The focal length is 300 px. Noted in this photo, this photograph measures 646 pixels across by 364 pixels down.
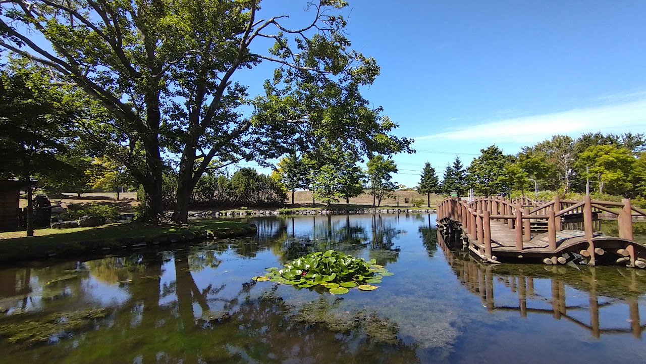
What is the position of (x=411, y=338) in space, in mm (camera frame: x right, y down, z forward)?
(1221, 2163, 4207)

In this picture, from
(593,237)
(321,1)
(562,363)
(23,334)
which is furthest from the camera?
(321,1)

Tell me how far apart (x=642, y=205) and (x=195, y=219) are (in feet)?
113

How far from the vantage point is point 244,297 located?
6141 mm

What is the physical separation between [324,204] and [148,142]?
30.3 metres

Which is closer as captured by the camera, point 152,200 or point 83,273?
point 83,273

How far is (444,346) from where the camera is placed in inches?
156

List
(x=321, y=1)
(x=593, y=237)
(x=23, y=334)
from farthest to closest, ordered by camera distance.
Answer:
1. (x=321, y=1)
2. (x=593, y=237)
3. (x=23, y=334)

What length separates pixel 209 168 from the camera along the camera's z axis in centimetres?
1691

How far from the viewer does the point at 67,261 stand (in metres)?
9.68

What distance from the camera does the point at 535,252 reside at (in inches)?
309

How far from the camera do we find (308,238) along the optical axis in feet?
51.1

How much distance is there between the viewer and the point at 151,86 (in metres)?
12.6

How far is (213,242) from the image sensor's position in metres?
13.7

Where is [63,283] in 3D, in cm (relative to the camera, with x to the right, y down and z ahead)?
(-620, 243, 724)

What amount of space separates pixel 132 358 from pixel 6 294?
16.8ft

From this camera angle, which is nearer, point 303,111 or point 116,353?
point 116,353

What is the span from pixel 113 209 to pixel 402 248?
1674cm

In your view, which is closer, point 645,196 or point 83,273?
point 83,273

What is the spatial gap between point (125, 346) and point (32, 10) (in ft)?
49.2

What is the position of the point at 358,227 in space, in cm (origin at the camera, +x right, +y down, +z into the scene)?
(249, 321, 2122)

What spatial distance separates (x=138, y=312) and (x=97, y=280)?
3149mm

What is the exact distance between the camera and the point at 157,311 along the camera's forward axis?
17.8 ft
